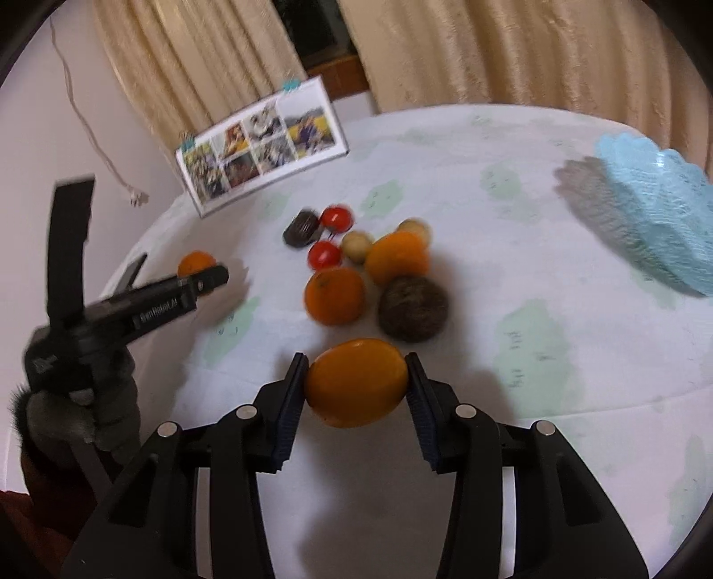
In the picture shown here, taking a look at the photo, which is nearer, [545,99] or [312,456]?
[312,456]

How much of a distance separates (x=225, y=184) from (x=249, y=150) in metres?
0.075

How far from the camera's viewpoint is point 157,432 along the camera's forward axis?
0.193 ft

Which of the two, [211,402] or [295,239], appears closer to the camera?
[211,402]

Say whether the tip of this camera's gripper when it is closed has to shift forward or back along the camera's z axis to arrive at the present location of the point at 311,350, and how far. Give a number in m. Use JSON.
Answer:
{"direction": "forward", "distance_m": 0.046}

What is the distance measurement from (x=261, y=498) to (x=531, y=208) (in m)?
0.290

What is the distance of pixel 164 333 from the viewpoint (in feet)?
0.811

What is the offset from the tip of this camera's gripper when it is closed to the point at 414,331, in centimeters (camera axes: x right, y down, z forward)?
(3.1, -1.6, 1.2)

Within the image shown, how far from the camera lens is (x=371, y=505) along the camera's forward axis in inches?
4.00

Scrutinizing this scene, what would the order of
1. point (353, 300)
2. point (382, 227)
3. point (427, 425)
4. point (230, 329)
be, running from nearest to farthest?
point (427, 425) → point (353, 300) → point (230, 329) → point (382, 227)

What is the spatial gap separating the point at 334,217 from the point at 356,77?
25.38 inches

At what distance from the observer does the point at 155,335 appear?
252 mm

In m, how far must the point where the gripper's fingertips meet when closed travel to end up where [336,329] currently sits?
0.053

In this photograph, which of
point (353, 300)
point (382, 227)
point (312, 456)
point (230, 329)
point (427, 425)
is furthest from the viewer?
point (382, 227)

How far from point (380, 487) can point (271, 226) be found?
29.0 centimetres

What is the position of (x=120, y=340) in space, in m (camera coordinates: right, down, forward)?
(-0.125, 0.026, 0.107)

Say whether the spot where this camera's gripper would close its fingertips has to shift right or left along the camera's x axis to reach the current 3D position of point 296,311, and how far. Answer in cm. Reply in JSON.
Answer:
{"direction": "left", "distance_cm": 4.4}

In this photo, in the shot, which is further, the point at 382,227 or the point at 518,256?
the point at 382,227

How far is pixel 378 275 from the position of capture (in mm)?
166

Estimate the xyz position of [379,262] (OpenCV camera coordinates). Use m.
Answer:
(0.016, -0.018, 0.166)

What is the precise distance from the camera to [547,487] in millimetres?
41

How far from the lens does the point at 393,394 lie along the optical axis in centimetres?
9.6

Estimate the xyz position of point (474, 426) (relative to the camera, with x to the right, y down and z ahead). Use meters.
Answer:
(0.035, 0.039, 0.067)

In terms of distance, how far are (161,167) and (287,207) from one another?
92.0 cm

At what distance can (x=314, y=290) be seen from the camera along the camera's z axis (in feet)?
0.543

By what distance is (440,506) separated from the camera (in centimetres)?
9.2

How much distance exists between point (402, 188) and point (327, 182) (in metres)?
0.117
